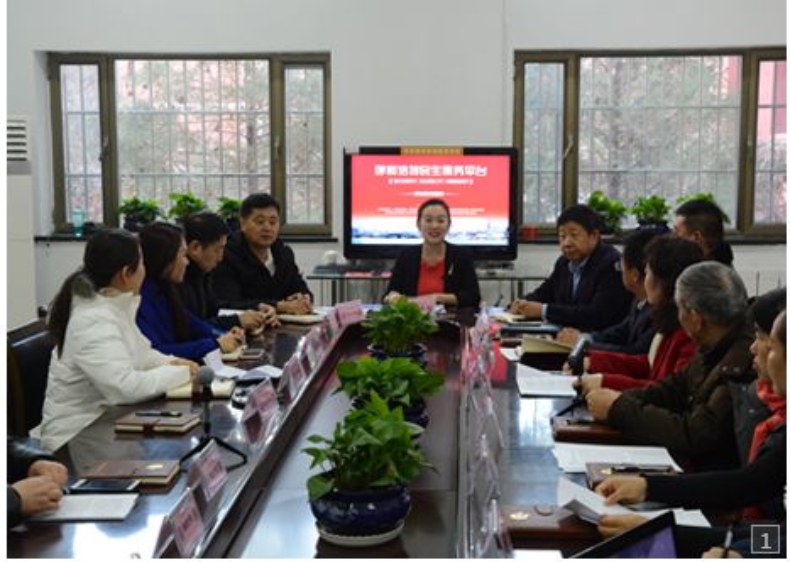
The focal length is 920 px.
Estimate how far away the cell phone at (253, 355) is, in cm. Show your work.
Edges: (239, 355), (265, 355)
True size across the view ≈ 9.1 cm
Size in the image = 265 − 239 = 26 px
Depth = focal length × true size ÷ size in the image = 920 × 9.1 ÷ 26 = 322.0 cm
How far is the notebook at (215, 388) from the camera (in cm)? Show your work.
Edges: (166, 392), (233, 392)
True size across the view ≈ 18.7 cm
Size in the image = 233 − 166 = 67 px
Depth = focal length × true size ÷ size in the image = 920 × 18.7 ÷ 67 = 256.8 cm
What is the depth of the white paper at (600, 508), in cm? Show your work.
Edges: (556, 488), (710, 525)
True size across the view ≈ 29.6 cm
Size in the image = √((710 − 556)² + (525 − 488)²) = 158 px
Depth = focal length × true size ÷ size in the image = 920 × 29.6 ÷ 158 = 172.4 cm
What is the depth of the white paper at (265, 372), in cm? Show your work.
Edges: (246, 371), (282, 373)
True size across the view ≈ 11.3 cm
Size in the image = √((282 − 246)² + (373 − 371)²) = 36 px
Depth = focal length × true size ÷ size in the image = 920 × 11.3 ÷ 36 = 288.8 cm
